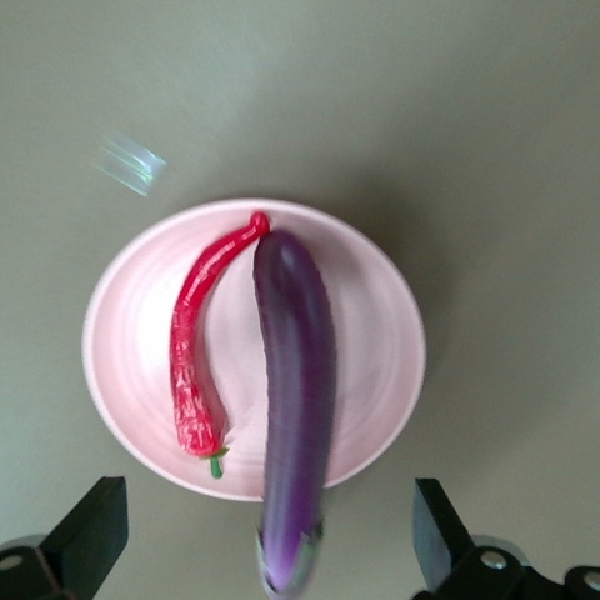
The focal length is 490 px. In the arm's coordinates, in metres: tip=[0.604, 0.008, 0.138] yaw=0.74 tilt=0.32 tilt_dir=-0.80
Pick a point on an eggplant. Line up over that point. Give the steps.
Eggplant: pixel (296, 328)
Where the gripper would land: (279, 356)
Gap right in the image ~ 0.010 m
Gap up in the image ~ 0.015 m
Image right, in the arm's axes = (cos(yaw), sin(yaw)) = (cos(0.74), sin(0.74)) = (0.738, 0.674)
Image up, in the arm's axes = (-sin(yaw), cos(yaw)) = (-0.674, 0.738)
Move = gap right * image right + gap up * image up = 0.010 * (0.738, 0.674) + 0.015 * (-0.674, 0.738) = (-0.003, 0.018) m
New position = tip + move = (0.604, 0.008) + (-0.003, 0.018) = (0.601, 0.026) m
Distance to move = sqrt((-0.003)**2 + 0.018**2) = 0.018 m
Lined up to begin with (within 0.02 m)? 0.018 < 0.02, so yes
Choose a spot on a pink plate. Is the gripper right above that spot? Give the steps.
Pink plate: pixel (375, 311)
Where the gripper would land: (279, 356)
Gap right in the image ~ 0.057 m
Gap up in the image ~ 0.003 m
Image right, in the arm's axes = (cos(yaw), sin(yaw)) = (cos(0.74), sin(0.74)) = (0.738, 0.674)
Image up, in the arm's axes = (-sin(yaw), cos(yaw)) = (-0.674, 0.738)
Move = gap right * image right + gap up * image up = 0.057 * (0.738, 0.674) + 0.003 * (-0.674, 0.738) = (0.040, 0.041) m
New position = tip + move = (0.604, 0.008) + (0.040, 0.041) = (0.644, 0.049) m
Distance to move = sqrt(0.040**2 + 0.041**2) = 0.057 m
Lined up (within 0.02 m)? 0.057 >= 0.02, so no
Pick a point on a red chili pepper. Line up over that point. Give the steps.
Red chili pepper: pixel (200, 418)
Where the gripper would land: (279, 356)
Gap right in the image ~ -0.051 m
Gap up in the image ~ -0.055 m
Image right, in the arm's axes = (cos(yaw), sin(yaw)) = (cos(0.74), sin(0.74)) = (0.738, 0.674)
Image up, in the arm's axes = (-sin(yaw), cos(yaw)) = (-0.674, 0.738)
Move = gap right * image right + gap up * image up = -0.051 * (0.738, 0.674) + (-0.055) * (-0.674, 0.738) = (-0.001, -0.075) m
New position = tip + move = (0.604, 0.008) + (-0.001, -0.075) = (0.603, -0.067) m
Distance to move = sqrt((-0.001)**2 + (-0.075)**2) = 0.075 m
Lined up to begin with (within 0.02 m)? 0.075 >= 0.02, so no
